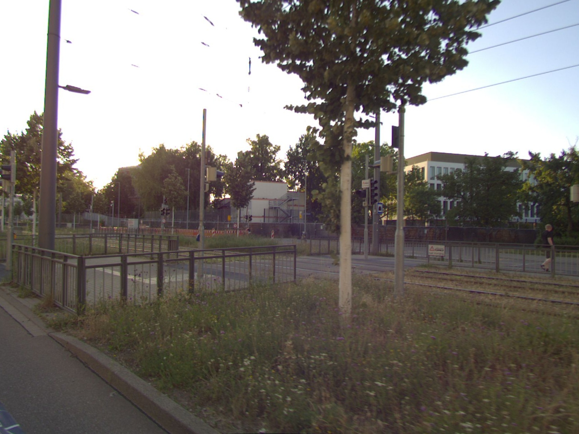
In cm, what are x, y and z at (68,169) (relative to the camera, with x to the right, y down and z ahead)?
(-1056, -221, 1668)

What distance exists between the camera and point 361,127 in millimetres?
4513

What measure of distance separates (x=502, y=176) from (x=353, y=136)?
52130mm

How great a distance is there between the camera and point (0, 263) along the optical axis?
1208 cm

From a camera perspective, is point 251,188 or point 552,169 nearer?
point 251,188

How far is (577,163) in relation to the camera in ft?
109

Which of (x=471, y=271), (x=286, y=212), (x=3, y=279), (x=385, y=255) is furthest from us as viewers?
(x=286, y=212)

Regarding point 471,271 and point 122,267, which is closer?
point 122,267

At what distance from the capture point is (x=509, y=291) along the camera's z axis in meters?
8.87

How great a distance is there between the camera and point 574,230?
3465 cm

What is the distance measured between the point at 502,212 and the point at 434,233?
10552 mm

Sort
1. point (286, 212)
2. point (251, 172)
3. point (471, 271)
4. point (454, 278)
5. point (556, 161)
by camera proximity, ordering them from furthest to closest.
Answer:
point (286, 212) → point (556, 161) → point (251, 172) → point (471, 271) → point (454, 278)

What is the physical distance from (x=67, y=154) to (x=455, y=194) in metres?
51.7

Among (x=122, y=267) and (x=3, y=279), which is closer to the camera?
(x=3, y=279)

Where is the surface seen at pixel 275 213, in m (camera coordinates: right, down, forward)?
(-2.23, -0.56, 58.79)

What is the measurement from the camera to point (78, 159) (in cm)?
1699

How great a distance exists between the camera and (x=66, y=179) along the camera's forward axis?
1679 centimetres

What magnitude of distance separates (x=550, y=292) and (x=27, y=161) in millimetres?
19044

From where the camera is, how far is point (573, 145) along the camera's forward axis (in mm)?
33449

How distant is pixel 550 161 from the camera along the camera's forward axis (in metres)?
34.1

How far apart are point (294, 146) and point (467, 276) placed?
187 feet

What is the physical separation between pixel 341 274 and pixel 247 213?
49129 mm

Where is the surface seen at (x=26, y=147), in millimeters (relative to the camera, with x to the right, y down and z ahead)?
(-12053, -3115, 15853)
